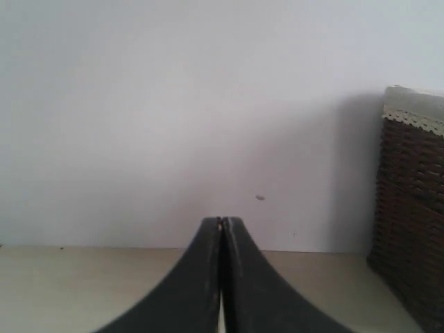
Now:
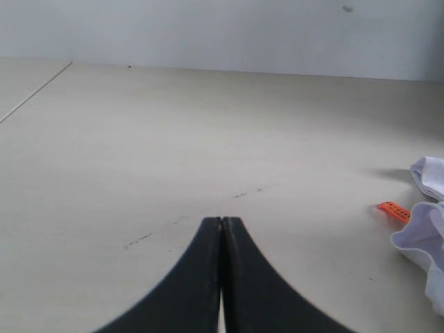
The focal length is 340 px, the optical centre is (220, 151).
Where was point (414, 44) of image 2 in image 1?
[316, 223]
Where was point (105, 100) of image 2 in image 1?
[32, 295]
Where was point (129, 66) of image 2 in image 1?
[61, 248]
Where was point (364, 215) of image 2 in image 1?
out of view
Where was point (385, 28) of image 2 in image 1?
[291, 211]
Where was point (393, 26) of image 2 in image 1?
[297, 210]
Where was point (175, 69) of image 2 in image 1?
[109, 247]
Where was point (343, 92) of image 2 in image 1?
hidden
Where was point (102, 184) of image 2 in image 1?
out of view
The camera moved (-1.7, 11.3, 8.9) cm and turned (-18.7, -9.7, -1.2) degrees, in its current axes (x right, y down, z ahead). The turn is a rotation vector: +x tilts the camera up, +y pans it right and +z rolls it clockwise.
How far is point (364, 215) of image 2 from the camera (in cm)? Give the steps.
Match in image 1: out of view, so can't triangulate
Estimated depth ≈ 35.7 cm
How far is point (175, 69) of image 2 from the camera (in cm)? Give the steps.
Match in image 1: (109, 247)
Lens distortion: small
Without the rotation = (109, 247) rotated by (18.7, 9.7, 1.2) degrees = (172, 130)
Shift in y = 130 - 69 = 61 px
Pixels from centre = 130 - 151 = -21 px
Depth = (focal length * move down - pixels from centre * move ahead) / shift = (340 * 11.3 - (-21) * 8.9) / 61 = (3842 - (-186.9)) / 61 = 4028.9 / 61 = 66.0 cm
